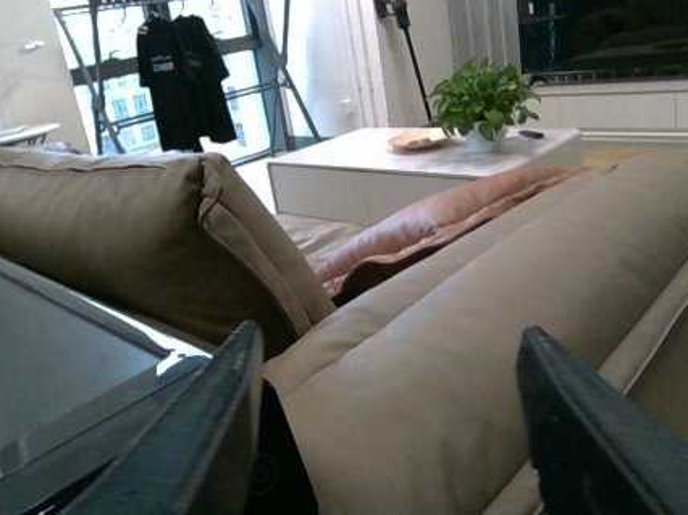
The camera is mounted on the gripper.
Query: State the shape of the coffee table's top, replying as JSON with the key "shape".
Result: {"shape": "rectangular"}
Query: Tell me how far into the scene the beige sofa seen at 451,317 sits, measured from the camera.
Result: As far as I can tell, the beige sofa seen at 451,317 is 62.7 cm from the camera.
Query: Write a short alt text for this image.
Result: A bright living room with a beige sofa, a leafy potted plant on a white table and dark clothes hanging near a window.
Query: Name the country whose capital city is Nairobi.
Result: Nairobi is the capital of Kenya.
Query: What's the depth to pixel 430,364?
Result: In camera coordinates, pixel 430,364 has a depth of 56.0 cm.
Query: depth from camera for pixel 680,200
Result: The range from the camera to pixel 680,200 is 89.8 cm.
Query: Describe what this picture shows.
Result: A living room is seen from behind the arm of a beige sofa, with a white coffee table holding a potted plant, a dark screen, and black clothing hanging by a window.
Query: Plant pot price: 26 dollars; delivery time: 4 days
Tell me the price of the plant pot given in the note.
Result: The plant pot costs 26 dollars.
